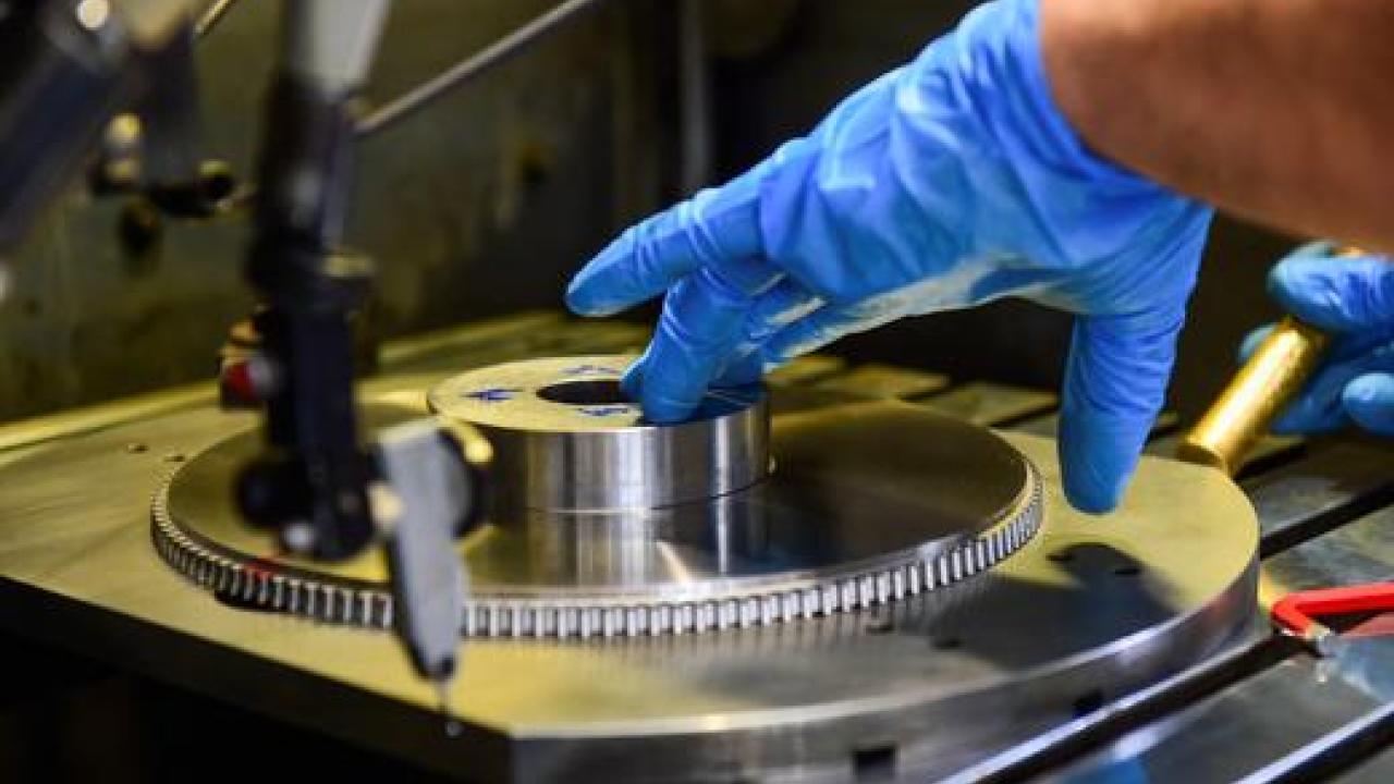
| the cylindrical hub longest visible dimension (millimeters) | 106 |
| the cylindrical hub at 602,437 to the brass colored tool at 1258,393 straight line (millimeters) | 283 |
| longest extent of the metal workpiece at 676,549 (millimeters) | 262 |
